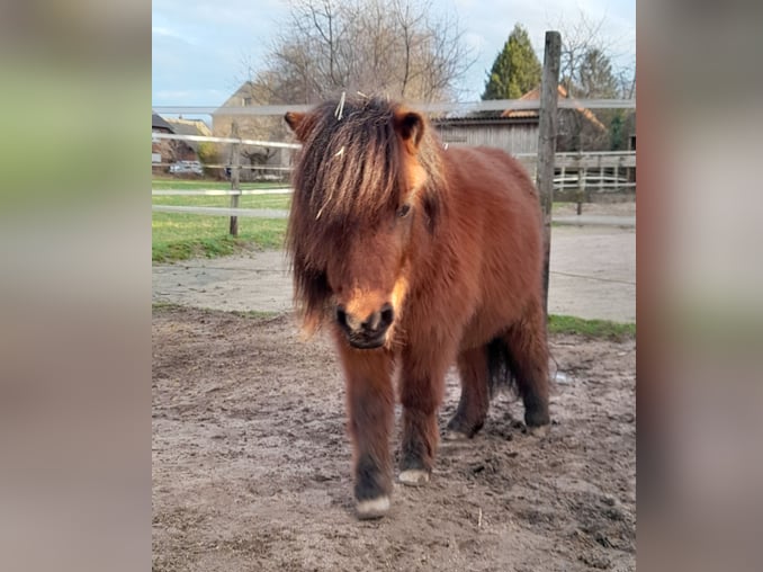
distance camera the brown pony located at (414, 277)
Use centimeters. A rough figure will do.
239
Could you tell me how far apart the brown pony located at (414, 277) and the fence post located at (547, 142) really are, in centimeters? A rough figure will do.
159
